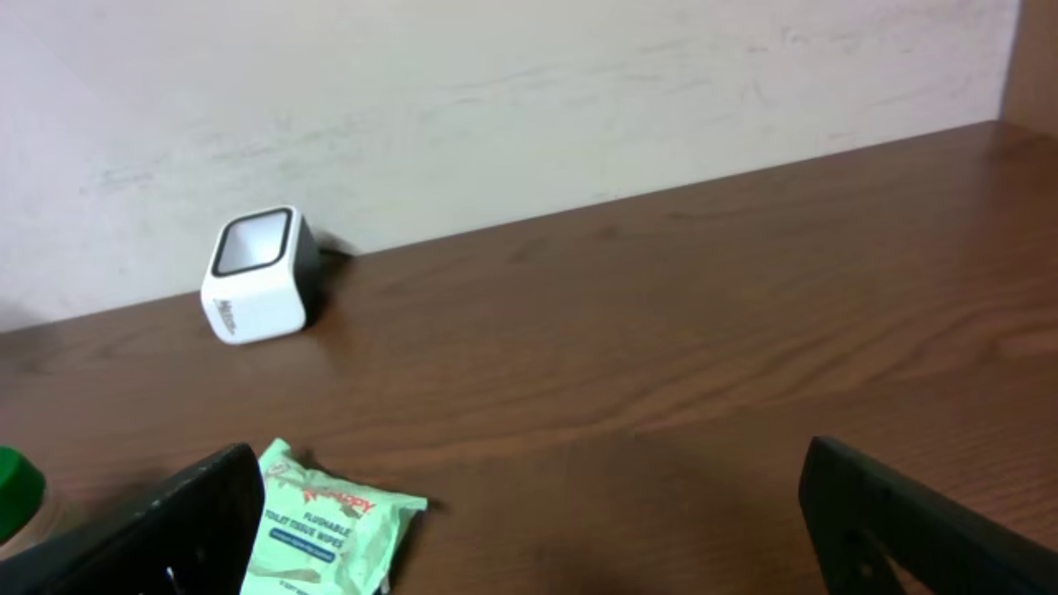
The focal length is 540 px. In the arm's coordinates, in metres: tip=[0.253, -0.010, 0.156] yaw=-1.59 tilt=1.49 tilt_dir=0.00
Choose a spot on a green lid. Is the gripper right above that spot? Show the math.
Green lid: pixel (27, 495)
Where the gripper would land: below the image
Error right in the image: about -0.283 m
Error up in the image: about 0.122 m
Image right, in the arm's axes = (cos(yaw), sin(yaw)) = (cos(-1.59), sin(-1.59)) = (-0.019, -1.000)
Image up, in the arm's axes = (-sin(yaw), cos(yaw)) = (1.000, -0.019)
Move = error right * image right + error up * image up = -0.283 * (-0.019, -1.000) + 0.122 * (1.000, -0.019) = (0.127, 0.281) m
Target = tip + move = (0.253, -0.010) + (0.127, 0.281) = (0.380, 0.271) m
Length of the move = sqrt(0.127^2 + 0.281^2) = 0.308 m
Lined up (within 0.02 m)? 0.308 >= 0.02, so no
